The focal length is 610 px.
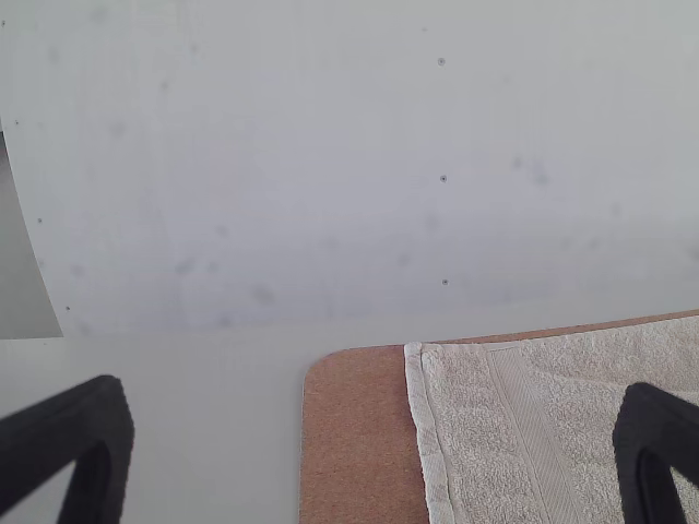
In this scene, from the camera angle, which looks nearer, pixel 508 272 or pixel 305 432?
pixel 305 432

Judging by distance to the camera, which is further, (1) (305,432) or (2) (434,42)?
(2) (434,42)

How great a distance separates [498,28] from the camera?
1.758 feet

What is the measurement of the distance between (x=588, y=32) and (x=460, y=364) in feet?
1.197

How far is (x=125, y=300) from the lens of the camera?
2.182 feet

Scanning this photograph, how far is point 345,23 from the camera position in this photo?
20.75 inches

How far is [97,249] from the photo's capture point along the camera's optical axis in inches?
24.72

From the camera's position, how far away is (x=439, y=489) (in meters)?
0.338

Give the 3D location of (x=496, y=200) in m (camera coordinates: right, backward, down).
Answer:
(0.128, -0.632, -0.077)

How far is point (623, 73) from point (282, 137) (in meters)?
0.366

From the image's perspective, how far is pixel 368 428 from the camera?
38.9cm

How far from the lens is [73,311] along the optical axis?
66.8 centimetres

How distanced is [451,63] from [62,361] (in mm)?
461

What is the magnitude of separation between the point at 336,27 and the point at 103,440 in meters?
0.517

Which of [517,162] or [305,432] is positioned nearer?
[305,432]

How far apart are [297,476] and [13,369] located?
30.7cm

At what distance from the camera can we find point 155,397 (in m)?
0.425

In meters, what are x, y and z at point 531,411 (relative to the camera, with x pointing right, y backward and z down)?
(0.105, -0.389, 0.094)

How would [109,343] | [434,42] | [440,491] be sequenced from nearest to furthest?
[440,491] < [109,343] < [434,42]

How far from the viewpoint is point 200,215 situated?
0.618 metres

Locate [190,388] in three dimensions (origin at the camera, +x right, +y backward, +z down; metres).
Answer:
(-0.142, -0.436, 0.088)

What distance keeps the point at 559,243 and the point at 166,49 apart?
0.479 metres

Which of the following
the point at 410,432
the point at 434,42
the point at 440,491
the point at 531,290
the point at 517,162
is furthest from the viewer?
the point at 531,290
